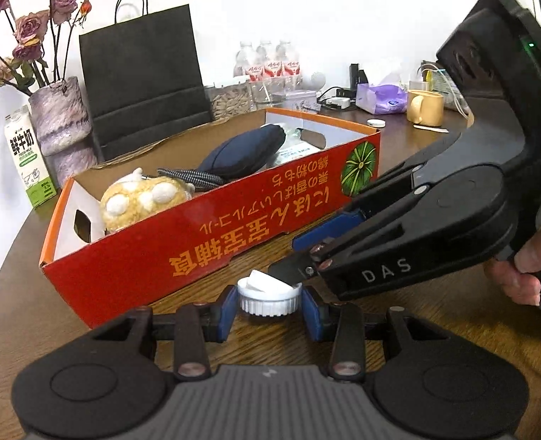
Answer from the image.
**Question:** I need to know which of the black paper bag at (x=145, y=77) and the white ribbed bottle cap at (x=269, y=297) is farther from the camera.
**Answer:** The black paper bag.

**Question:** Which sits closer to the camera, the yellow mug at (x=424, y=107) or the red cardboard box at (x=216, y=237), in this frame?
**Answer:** The red cardboard box.

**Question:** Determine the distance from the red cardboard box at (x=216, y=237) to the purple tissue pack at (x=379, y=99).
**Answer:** 625 mm.

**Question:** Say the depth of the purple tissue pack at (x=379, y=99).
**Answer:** 609 mm.

